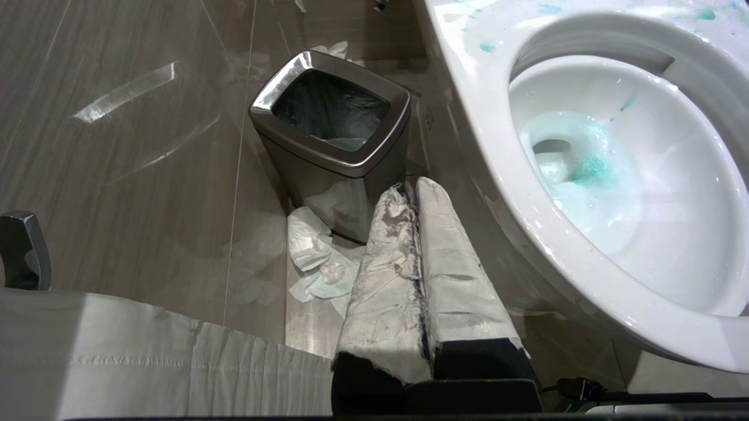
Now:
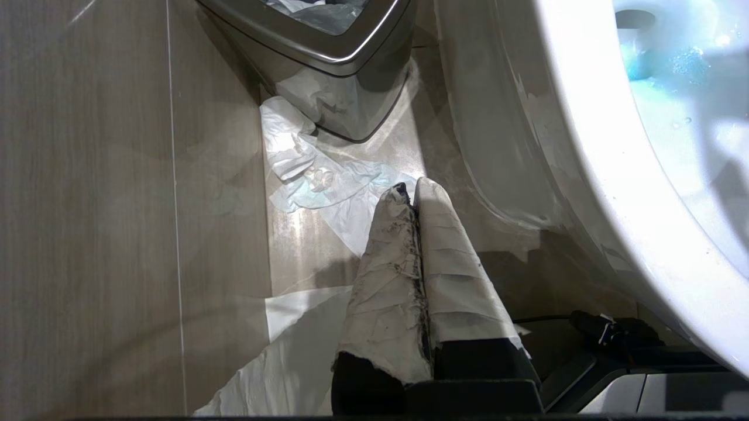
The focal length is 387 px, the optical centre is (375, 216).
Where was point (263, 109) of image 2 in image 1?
[291, 217]
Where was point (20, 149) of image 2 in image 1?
[163, 194]
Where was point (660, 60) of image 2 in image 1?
[578, 168]
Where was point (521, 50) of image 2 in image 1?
[464, 146]
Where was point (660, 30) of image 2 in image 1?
[574, 150]
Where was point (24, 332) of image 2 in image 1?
[143, 302]
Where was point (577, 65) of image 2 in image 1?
[495, 148]
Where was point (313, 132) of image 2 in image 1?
[329, 235]
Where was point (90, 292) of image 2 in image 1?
[176, 297]
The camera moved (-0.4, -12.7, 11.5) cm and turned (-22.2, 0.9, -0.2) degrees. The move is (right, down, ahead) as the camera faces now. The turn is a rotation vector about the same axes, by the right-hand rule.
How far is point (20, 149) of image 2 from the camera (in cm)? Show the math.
Same point in image 1: (163, 194)
Lens distortion: small
With the camera's turn undone = (163, 194) rotated by (22.2, -0.9, 0.2) degrees = (132, 30)
Shift in y = 30 − 149 = -119 px
Pixels from centre = 30 − 216 = -186 px
Depth = (focal length × move down − pixels from centre × move ahead) ÷ shift = (387 × (-12.7) − (-186) × 11.5) ÷ (-119) = (-4914.9 − (-2139)) ÷ (-119) = -2775.9 ÷ (-119) = 23.3 cm
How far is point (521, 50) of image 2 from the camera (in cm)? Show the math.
Same point in image 1: (464, 146)
Lens distortion: small
With the camera's turn undone = (464, 146) rotated by (22.2, -0.9, 0.2) degrees = (472, -29)
Shift in y = -29 − 50 = -79 px
Pixels from centre = -29 − 216 = -245 px
Depth = (focal length × move down − pixels from centre × move ahead) ÷ shift = (387 × (-12.7) − (-245) × 11.5) ÷ (-79) = (-4914.9 − (-2817.5)) ÷ (-79) = -2097.4 ÷ (-79) = 26.5 cm
